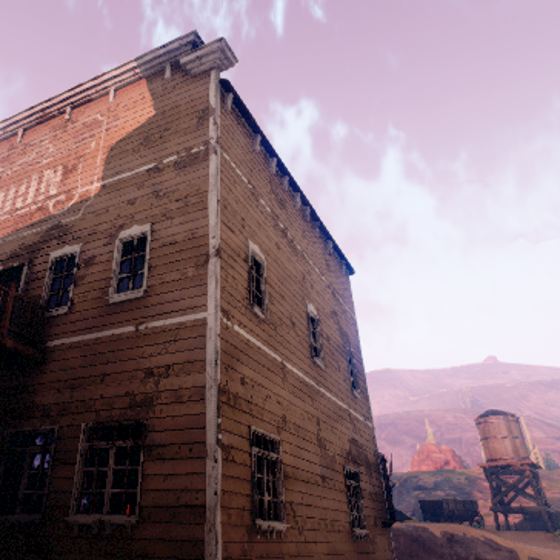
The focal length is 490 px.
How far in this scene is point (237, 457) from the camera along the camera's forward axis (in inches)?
343

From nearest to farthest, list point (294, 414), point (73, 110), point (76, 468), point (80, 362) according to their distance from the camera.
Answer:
point (76, 468)
point (80, 362)
point (294, 414)
point (73, 110)

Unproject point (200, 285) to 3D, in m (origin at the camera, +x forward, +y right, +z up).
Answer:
(9.32, -1.52, -0.08)

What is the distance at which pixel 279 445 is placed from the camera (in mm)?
10507

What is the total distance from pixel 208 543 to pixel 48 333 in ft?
17.8

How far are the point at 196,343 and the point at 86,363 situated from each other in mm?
2480

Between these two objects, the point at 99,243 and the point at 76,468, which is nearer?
the point at 76,468

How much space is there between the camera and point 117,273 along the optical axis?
33.8 ft

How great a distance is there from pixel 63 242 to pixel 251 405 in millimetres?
5846

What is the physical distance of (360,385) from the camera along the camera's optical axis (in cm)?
1897

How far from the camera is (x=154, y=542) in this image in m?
7.86

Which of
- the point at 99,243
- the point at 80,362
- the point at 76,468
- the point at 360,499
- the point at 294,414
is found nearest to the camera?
the point at 76,468

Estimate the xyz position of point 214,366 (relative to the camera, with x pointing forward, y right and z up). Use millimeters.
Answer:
(8556, -1144, -1430)

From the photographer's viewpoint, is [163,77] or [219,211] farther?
[163,77]

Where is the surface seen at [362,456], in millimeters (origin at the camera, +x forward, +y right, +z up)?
(16733, 2348, -5243)

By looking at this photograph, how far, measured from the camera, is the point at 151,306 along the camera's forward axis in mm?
9567

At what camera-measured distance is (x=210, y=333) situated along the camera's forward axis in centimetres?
883

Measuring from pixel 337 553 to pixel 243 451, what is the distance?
5.06 meters

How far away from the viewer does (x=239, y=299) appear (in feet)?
33.2

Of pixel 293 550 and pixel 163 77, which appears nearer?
pixel 293 550

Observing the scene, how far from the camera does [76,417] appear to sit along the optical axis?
363 inches

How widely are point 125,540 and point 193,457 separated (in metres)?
1.62

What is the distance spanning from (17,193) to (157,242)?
5.87m
